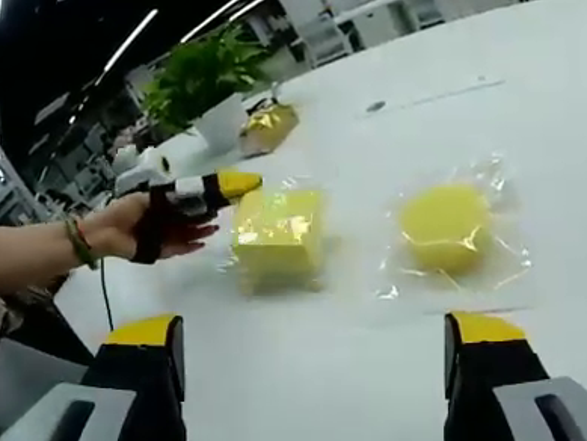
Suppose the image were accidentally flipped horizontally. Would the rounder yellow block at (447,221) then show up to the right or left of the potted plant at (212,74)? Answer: left
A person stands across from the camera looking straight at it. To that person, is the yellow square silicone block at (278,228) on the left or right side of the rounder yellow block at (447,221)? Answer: right
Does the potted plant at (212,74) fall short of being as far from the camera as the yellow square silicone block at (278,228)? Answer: no
